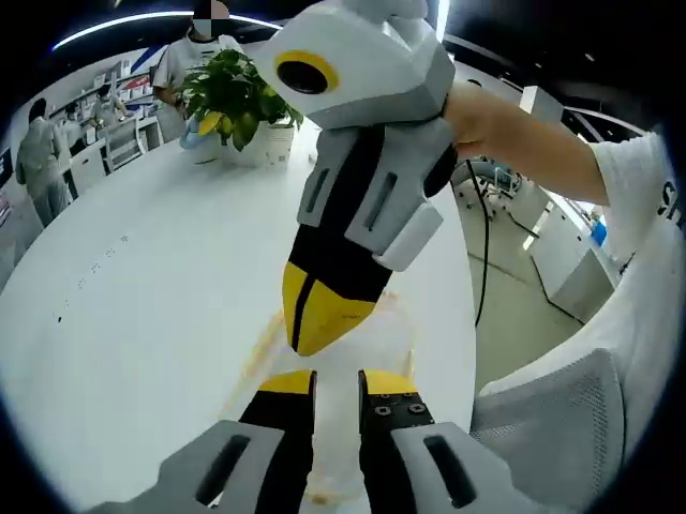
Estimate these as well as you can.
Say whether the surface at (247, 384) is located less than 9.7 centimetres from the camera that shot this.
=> no
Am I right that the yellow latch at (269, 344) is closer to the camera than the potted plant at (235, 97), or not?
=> yes
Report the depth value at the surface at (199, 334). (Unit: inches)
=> 8.2 inches
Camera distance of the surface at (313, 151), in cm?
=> 65.7 centimetres
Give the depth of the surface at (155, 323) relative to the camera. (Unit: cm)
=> 20.0 centimetres
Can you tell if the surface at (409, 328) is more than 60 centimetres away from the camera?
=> no
